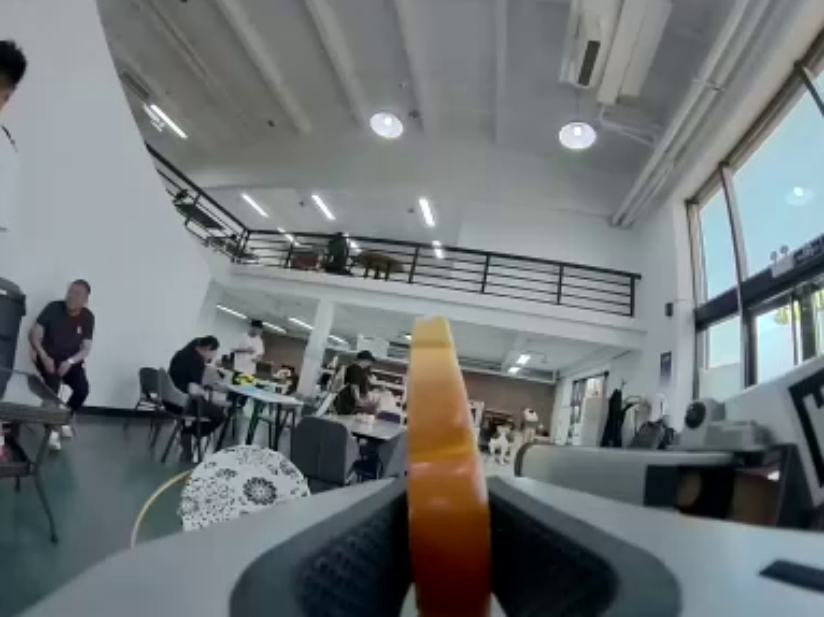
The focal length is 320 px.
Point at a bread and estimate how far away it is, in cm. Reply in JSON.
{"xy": [446, 495], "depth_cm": 8.4}
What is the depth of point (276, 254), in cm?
595.7
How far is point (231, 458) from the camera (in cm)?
87.0
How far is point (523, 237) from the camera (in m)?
5.535
